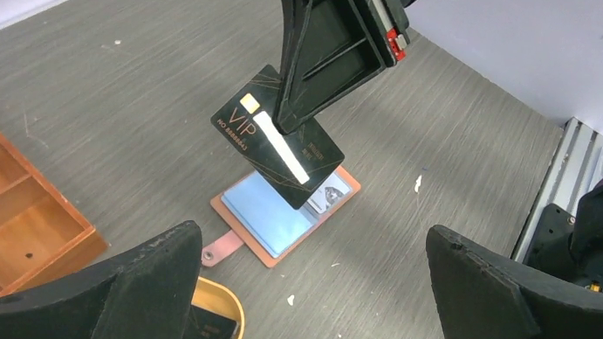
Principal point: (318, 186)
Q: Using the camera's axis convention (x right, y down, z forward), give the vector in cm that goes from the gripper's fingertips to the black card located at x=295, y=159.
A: (-1.3, -3.5, 10.3)
